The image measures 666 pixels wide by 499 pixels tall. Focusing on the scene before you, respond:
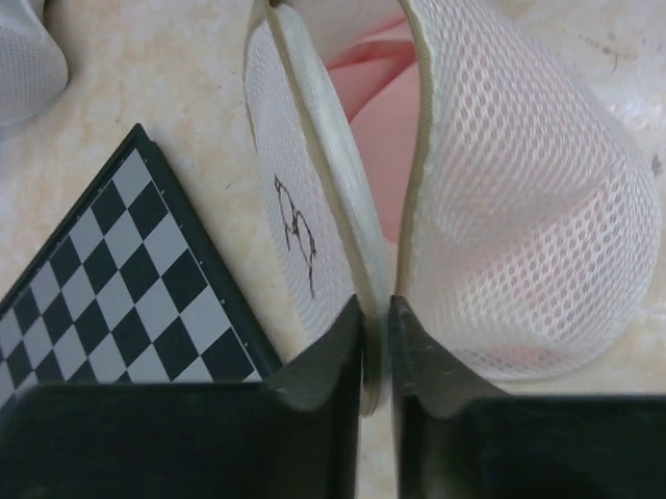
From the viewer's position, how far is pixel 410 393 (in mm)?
71

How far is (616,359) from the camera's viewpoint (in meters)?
0.211

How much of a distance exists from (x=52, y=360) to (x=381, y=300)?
0.403 m

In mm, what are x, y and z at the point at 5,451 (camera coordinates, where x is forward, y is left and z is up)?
(33, 22, -14)

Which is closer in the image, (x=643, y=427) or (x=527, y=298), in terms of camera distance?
(x=643, y=427)

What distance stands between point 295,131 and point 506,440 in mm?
132

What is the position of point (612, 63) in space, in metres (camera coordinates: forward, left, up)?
(0.222, -0.147, 0.098)

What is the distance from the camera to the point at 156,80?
412 millimetres

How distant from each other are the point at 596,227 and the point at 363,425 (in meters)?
0.185

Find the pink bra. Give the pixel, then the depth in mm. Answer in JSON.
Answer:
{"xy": [387, 113], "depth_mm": 223}

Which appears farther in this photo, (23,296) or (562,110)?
(23,296)

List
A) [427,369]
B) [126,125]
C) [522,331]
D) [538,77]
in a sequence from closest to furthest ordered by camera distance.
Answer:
[427,369]
[538,77]
[522,331]
[126,125]

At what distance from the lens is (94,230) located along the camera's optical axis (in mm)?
404

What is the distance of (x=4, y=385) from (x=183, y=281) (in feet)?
0.831

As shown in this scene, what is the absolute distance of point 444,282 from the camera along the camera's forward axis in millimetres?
149

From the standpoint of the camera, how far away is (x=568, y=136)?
6.05 inches

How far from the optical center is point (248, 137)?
0.350 m

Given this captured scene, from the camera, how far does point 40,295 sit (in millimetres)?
439
